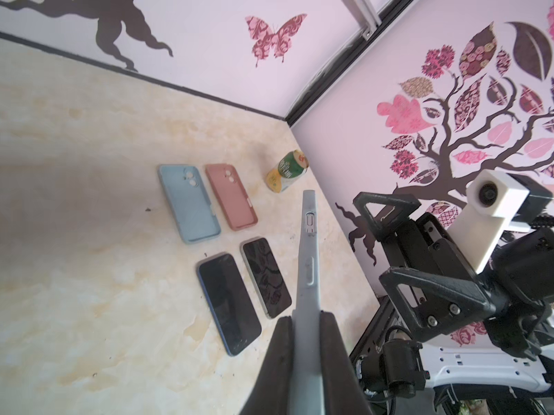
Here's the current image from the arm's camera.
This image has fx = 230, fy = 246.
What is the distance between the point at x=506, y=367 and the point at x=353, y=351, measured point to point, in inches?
11.4in
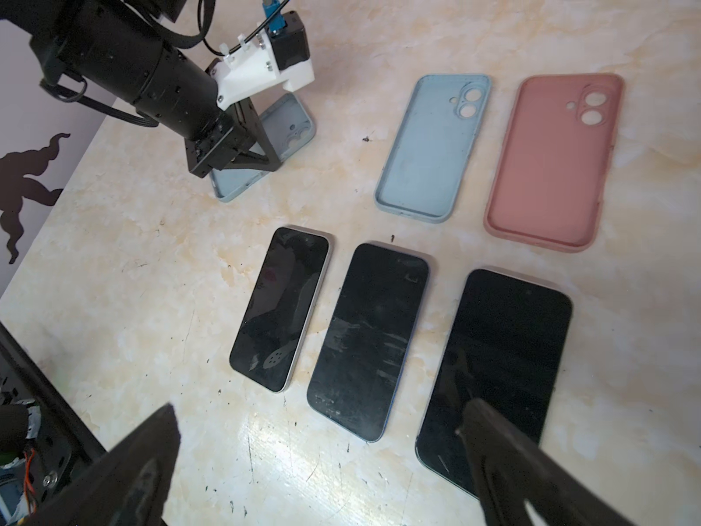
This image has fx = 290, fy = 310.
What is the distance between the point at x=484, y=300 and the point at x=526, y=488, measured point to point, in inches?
7.1in
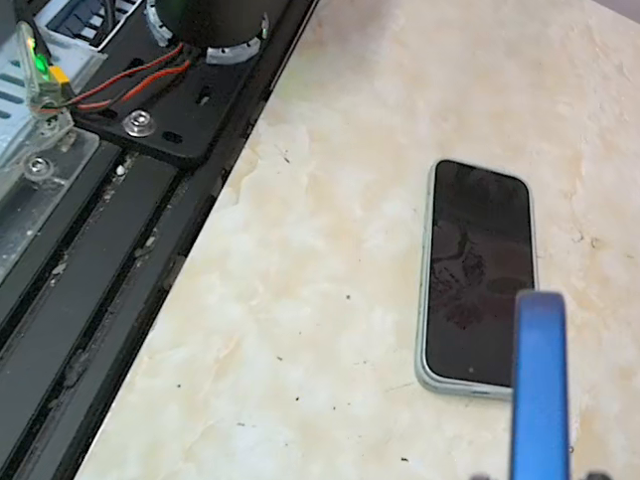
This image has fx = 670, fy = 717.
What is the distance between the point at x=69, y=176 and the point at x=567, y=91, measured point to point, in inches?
14.3in
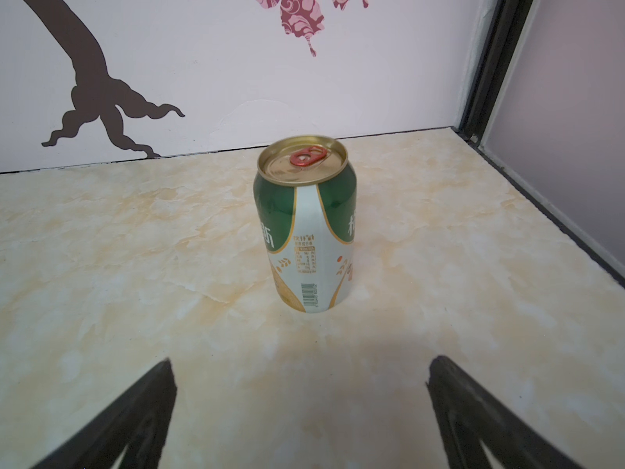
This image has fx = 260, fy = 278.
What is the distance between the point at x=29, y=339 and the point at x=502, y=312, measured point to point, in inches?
14.9in
